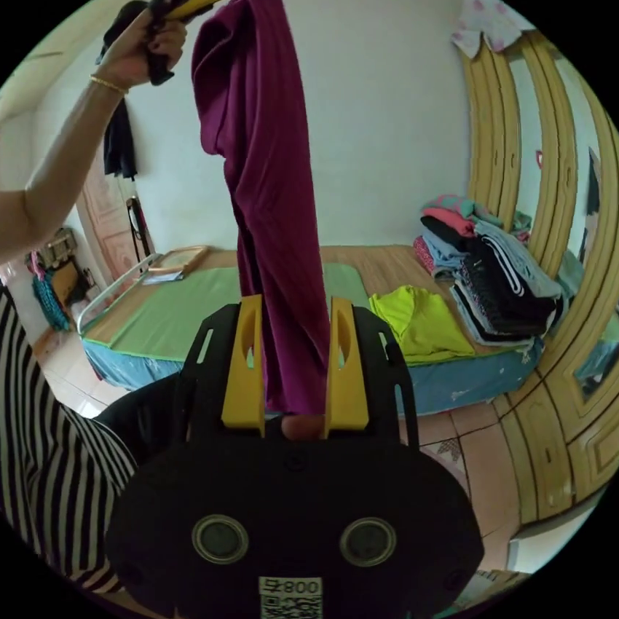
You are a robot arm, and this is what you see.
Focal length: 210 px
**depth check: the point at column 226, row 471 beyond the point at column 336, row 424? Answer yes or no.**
no

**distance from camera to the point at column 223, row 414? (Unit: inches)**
2.4 in

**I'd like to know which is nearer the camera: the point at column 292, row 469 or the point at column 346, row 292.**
the point at column 292, row 469

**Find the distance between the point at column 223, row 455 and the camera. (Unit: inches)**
1.7 in

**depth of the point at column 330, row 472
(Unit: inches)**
1.7 in

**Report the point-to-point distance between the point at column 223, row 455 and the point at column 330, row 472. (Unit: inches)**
1.1 in

